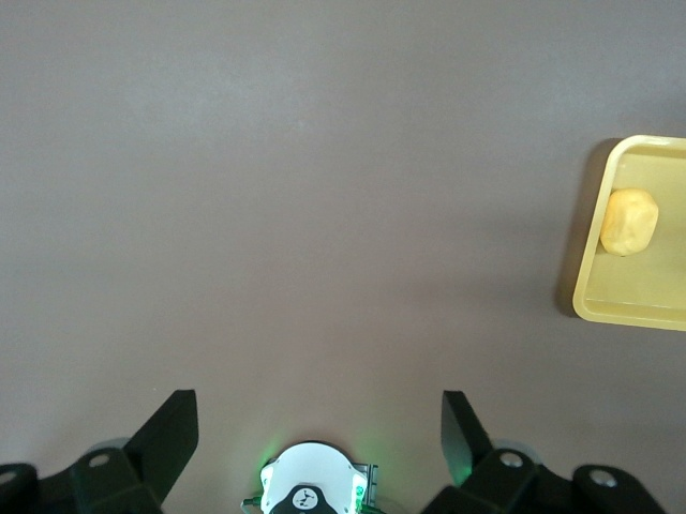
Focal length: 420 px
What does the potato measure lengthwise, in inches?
I'd put the potato at 4 inches.
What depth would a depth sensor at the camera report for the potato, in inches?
Looks like 21 inches.
